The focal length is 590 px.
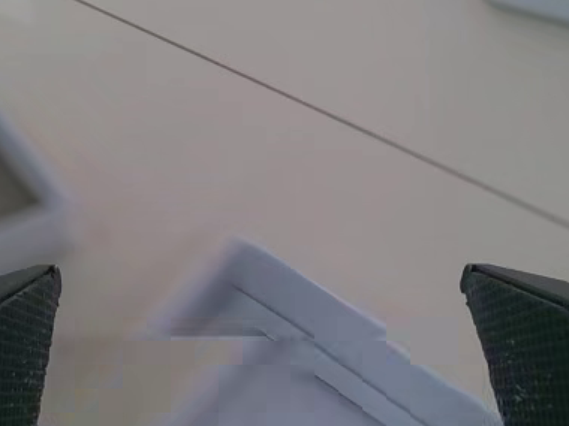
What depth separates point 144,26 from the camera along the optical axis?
0.321 metres

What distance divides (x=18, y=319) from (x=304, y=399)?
12.4 centimetres

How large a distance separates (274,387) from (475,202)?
0.134 metres

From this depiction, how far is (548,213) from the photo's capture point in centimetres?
27.5

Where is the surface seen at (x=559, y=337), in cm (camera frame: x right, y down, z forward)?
(3.5, 1.6, 8.0)

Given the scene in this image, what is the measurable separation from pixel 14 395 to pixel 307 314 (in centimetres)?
13.6

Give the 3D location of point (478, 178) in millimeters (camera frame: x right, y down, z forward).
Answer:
(87, -15, 282)

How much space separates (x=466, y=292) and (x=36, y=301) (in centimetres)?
7.3

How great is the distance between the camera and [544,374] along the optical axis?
0.082 m

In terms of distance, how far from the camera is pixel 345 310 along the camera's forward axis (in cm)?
20.4

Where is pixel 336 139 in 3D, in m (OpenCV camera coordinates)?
(0.023, -0.034, 0.282)

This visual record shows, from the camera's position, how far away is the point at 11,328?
75 mm

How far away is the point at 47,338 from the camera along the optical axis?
0.090 metres

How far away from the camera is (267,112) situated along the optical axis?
286mm

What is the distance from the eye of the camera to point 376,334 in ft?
0.665

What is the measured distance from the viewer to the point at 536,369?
0.277ft
